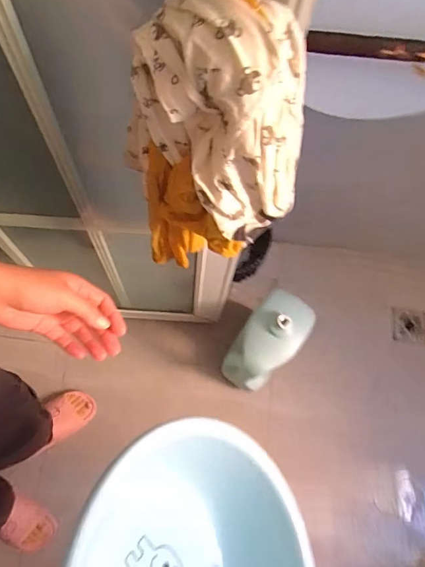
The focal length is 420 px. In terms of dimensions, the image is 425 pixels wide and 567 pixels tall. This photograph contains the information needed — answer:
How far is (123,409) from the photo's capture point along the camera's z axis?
1.198 meters

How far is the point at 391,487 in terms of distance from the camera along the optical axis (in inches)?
48.90

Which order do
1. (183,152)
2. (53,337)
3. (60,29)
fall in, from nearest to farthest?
1. (183,152)
2. (53,337)
3. (60,29)

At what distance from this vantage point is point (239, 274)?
1105 millimetres

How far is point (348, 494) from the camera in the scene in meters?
1.251

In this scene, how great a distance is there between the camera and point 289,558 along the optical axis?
61.2 cm

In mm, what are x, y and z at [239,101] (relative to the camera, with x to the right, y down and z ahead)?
(17, -126, 293)

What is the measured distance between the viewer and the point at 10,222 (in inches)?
28.30

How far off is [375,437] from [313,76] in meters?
1.096

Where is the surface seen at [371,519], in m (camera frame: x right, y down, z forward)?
(0.442, 0.666, 1.219)

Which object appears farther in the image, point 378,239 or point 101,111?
point 378,239

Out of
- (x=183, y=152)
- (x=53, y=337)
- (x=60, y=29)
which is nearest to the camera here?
(x=183, y=152)

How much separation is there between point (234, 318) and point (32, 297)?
3.068ft

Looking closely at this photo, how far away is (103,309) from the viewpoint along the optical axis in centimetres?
43.6

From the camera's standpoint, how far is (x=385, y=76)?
550mm

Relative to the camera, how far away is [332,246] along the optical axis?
136.0 cm

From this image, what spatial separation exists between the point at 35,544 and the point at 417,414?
111.9cm

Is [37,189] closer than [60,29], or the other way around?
[60,29]

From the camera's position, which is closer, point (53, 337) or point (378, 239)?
point (53, 337)

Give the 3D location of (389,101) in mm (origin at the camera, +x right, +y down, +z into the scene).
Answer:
(243, -254, 606)

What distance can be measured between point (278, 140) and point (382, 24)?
10.90 inches

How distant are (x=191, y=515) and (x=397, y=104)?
0.683 m

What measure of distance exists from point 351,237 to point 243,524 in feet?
3.057
